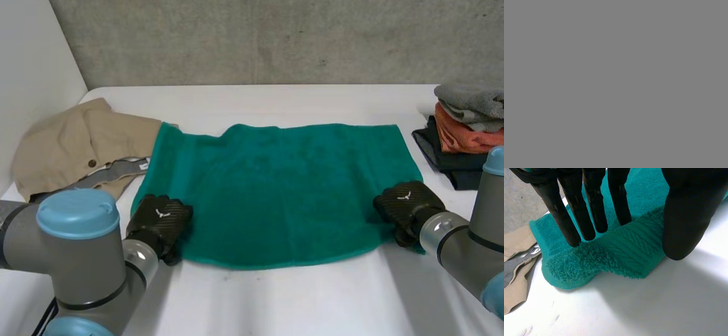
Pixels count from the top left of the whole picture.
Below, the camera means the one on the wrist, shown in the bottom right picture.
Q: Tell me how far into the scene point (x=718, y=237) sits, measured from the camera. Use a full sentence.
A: From the viewpoint of this photo, point (x=718, y=237) is 132 millimeters away.
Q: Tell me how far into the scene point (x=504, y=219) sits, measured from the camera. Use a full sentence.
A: From the viewpoint of this photo, point (x=504, y=219) is 555 millimeters away.
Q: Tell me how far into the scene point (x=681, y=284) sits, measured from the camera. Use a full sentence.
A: From the viewpoint of this photo, point (x=681, y=284) is 116 millimeters away.
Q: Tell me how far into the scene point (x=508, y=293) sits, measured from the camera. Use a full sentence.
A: From the viewpoint of this photo, point (x=508, y=293) is 200 millimeters away.
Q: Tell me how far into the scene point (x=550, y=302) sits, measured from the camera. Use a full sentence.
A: From the viewpoint of this photo, point (x=550, y=302) is 170 millimeters away.
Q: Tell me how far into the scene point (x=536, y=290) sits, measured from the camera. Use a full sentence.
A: From the viewpoint of this photo, point (x=536, y=290) is 201 millimeters away.
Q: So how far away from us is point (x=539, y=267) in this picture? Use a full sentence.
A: Along the camera's viewing axis, point (x=539, y=267) is 241 millimeters out.
